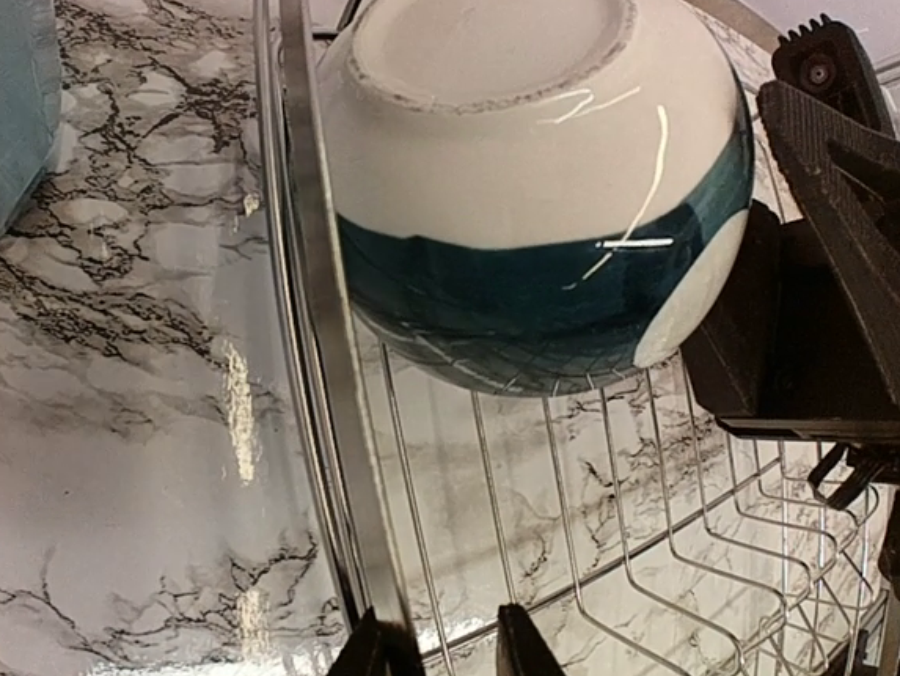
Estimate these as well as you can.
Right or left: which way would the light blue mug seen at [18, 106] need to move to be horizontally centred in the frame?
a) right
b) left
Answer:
a
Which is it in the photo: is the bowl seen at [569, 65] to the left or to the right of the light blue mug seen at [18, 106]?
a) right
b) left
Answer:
a
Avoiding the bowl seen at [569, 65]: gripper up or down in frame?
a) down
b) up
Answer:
a
